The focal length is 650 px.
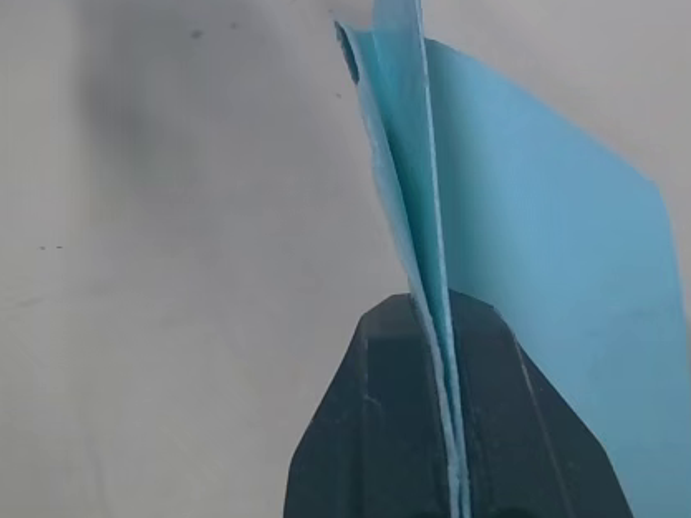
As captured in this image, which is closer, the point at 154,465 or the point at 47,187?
the point at 154,465

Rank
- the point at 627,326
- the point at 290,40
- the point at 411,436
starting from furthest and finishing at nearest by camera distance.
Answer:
the point at 290,40 > the point at 627,326 > the point at 411,436

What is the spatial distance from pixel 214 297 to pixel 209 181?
4.1 cm

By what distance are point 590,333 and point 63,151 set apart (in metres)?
0.161

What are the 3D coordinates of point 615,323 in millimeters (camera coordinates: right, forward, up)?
(48, 113, -11)

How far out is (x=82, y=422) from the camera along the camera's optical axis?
139mm

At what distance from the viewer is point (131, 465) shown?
0.431 feet

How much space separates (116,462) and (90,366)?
0.084 ft

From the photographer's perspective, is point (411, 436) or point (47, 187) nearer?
point (411, 436)

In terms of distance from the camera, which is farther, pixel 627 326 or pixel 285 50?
pixel 285 50

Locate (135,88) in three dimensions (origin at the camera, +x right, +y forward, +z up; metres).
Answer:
(-0.069, 0.214, 0.056)

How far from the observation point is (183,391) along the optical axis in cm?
14.0

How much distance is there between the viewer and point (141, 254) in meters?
0.168

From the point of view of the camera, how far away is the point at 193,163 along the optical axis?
18.8 cm

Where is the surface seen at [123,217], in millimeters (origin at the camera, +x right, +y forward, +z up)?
(-60, 177, 11)

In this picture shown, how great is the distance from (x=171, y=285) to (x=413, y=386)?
10.5 centimetres

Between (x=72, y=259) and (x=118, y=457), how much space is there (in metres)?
0.060

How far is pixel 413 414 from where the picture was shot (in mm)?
65

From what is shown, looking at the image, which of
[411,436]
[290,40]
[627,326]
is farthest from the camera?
[290,40]

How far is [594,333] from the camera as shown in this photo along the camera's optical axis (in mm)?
112

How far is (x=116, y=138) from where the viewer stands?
0.653ft

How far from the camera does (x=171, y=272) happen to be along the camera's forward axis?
0.163 m
